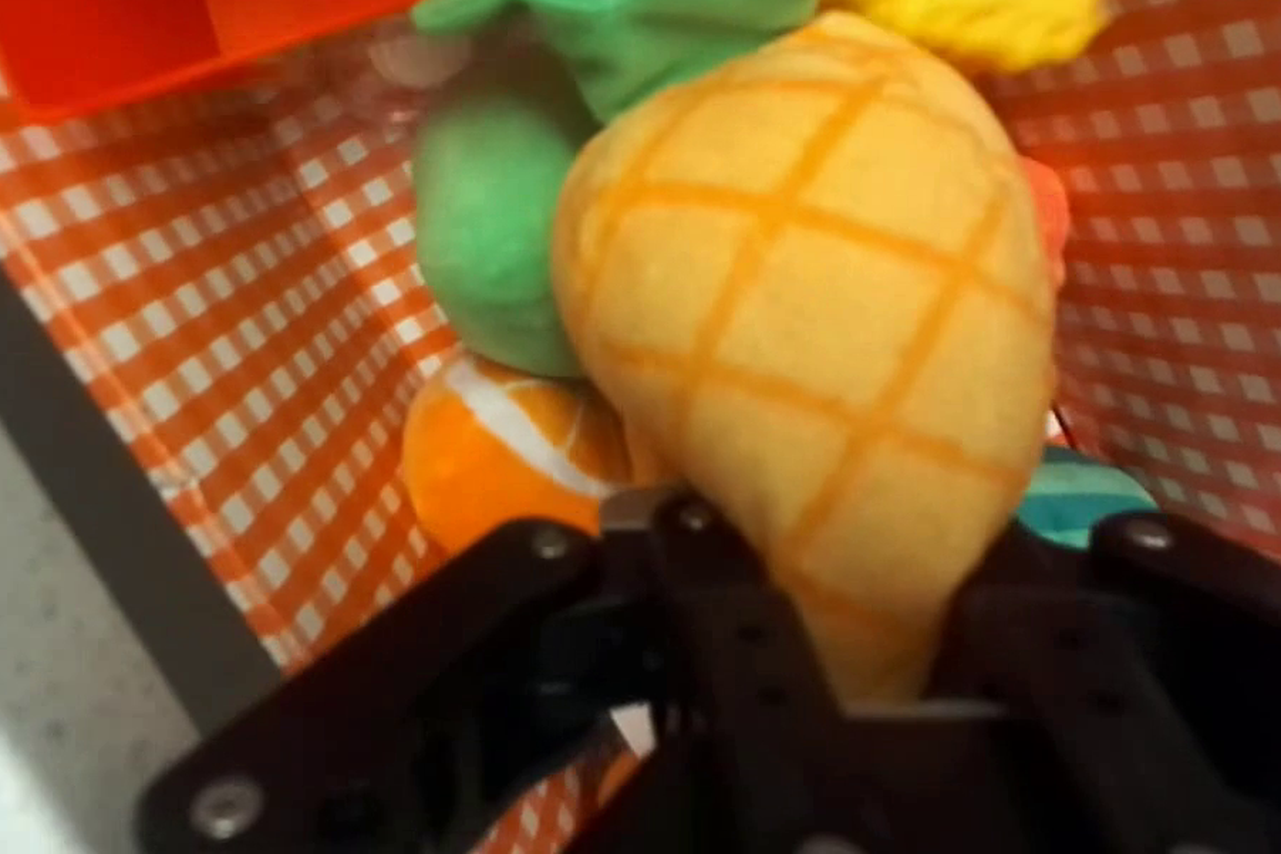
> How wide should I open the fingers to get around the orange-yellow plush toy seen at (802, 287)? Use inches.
2.0
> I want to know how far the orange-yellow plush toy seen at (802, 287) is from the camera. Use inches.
4.5
